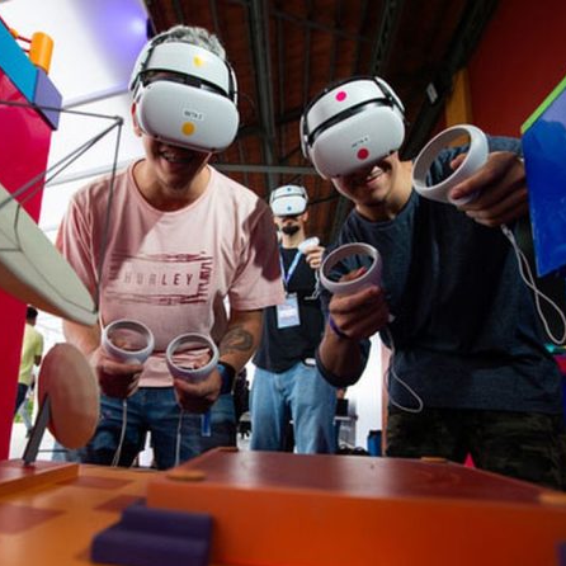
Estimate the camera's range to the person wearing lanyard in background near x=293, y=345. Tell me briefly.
8.4ft, roughly.

